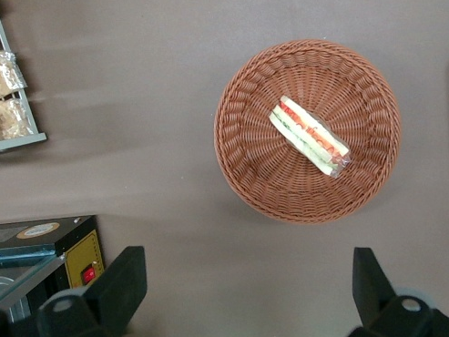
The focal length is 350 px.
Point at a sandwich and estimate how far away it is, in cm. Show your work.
Location: (310, 135)
Opposite edges: (297, 150), (322, 123)
Size in pixels = √((322 − 297)² + (150 − 123)²) = 37 px
True size ≈ 5.3 cm
Depth = focal length × true size ÷ size in pixels = 350 × 5.3 ÷ 37 = 50.1 cm
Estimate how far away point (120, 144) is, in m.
0.618
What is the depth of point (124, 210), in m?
0.639
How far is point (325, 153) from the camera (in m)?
0.488
